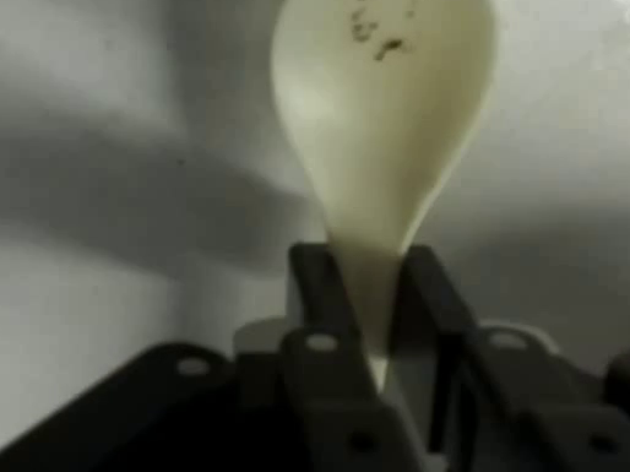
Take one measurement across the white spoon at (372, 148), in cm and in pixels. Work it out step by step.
Actual size ≈ 3.1 cm
Opposite edges: (277, 113), (447, 176)
Size in pixels = sqrt((447 - 277)^2 + (176 - 113)^2) = 181 px
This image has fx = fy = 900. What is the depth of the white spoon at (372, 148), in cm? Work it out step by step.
Distance from the camera = focal length * actual size / size in pixels = 900 * 3.1 / 181 = 15.4 cm
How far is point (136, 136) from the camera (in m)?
0.17
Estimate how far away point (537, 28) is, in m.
0.16
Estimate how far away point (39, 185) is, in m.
0.18
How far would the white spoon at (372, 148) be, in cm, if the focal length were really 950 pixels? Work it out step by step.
Distance from the camera = focal length * actual size / size in pixels = 950 * 3.1 / 181 = 16.3 cm
